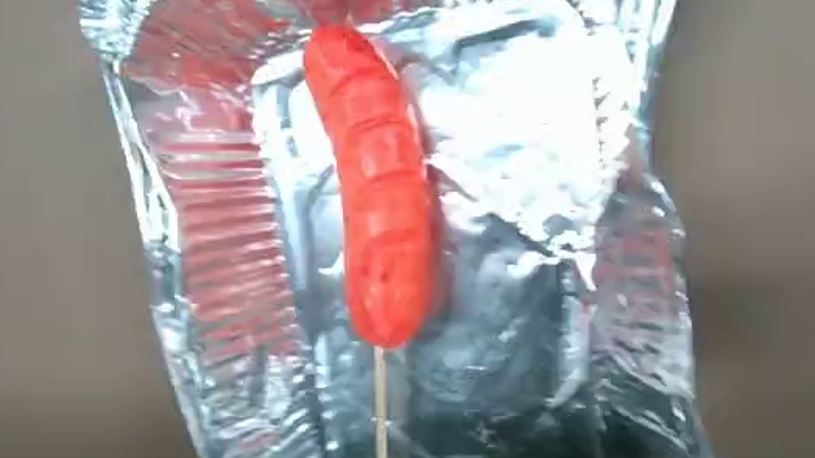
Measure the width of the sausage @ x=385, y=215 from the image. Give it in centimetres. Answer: 2.7 cm.
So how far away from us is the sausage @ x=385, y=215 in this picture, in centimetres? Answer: 19.3 cm.
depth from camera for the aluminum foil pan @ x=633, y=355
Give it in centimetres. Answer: 17.3 cm.
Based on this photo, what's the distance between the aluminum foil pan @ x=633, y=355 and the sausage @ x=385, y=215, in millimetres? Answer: 87 mm.
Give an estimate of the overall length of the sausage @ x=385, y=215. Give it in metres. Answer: 0.099 m.
